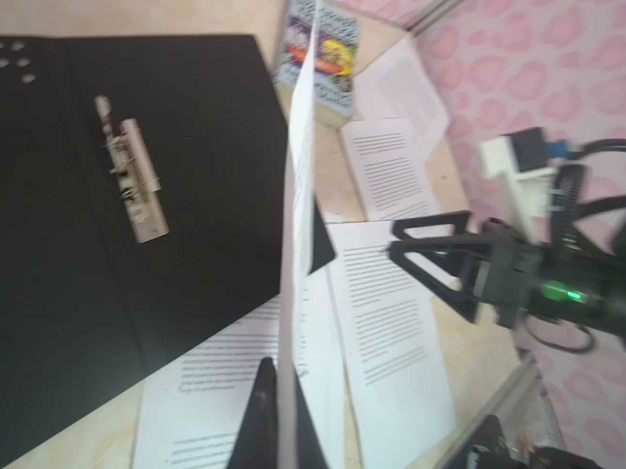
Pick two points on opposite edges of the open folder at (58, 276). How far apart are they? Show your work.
True span: about 31.6 cm
Edge pixels: (58, 38), (58, 432)
Span in pixels = 432 - 38 = 394 px
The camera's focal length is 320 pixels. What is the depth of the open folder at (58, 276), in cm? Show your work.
Distance = focal length * true span / span in pixels = 320 * 31.6 / 394 = 25.7 cm
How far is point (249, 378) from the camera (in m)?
0.325
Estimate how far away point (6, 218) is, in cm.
25.0
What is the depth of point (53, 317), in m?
0.251
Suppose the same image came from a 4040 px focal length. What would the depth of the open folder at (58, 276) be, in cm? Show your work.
Distance = focal length * true span / span in pixels = 4040 * 31.6 / 394 = 324.0 cm
